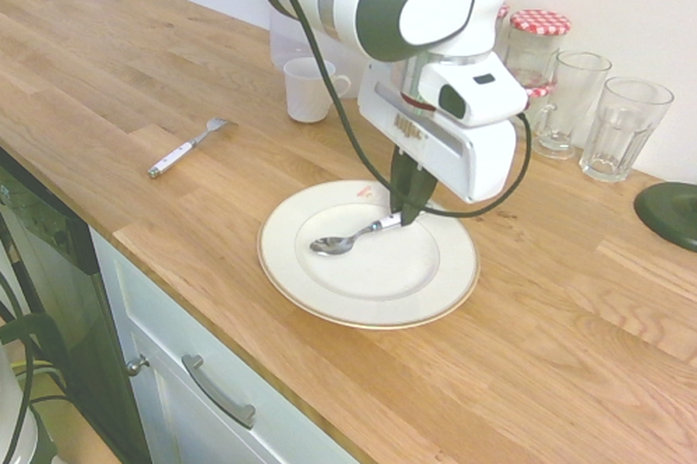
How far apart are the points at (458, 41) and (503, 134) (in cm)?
8.9
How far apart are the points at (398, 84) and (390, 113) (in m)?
0.069
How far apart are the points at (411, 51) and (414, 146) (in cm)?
16.3
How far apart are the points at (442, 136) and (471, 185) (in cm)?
5.6
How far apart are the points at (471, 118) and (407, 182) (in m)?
0.160
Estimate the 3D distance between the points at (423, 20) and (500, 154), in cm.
15.2
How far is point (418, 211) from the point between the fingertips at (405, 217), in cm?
2.3
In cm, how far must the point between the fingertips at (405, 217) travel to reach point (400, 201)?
2.5
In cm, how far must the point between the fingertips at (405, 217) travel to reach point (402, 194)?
3.3
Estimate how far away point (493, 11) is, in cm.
45.9
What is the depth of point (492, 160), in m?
0.483
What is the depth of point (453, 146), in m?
0.510
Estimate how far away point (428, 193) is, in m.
0.602
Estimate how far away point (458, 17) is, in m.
0.413
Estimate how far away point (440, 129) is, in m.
0.523
